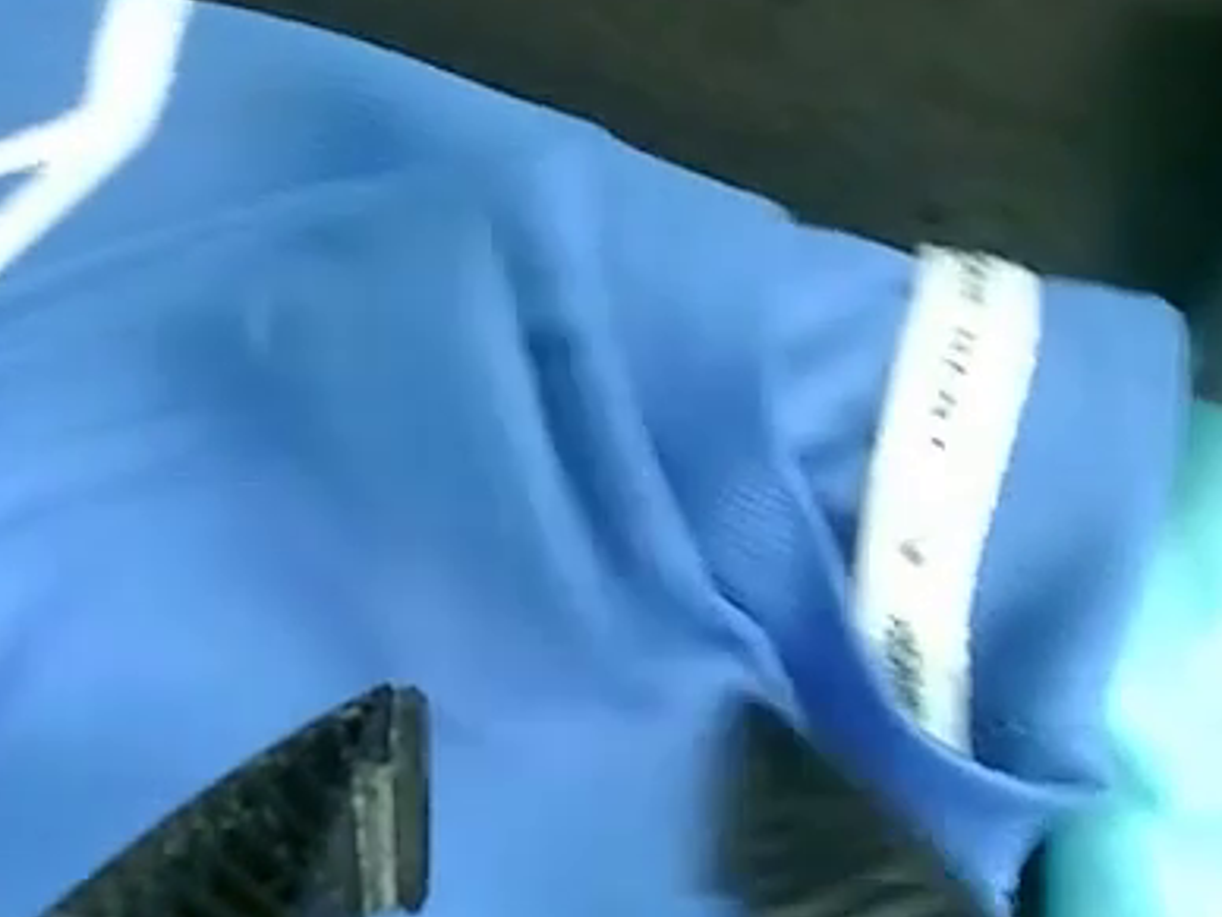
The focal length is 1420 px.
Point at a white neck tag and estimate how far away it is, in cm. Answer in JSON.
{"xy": [940, 496], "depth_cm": 14.6}
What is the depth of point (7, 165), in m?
0.15
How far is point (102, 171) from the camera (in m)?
0.15
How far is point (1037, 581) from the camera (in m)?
0.15
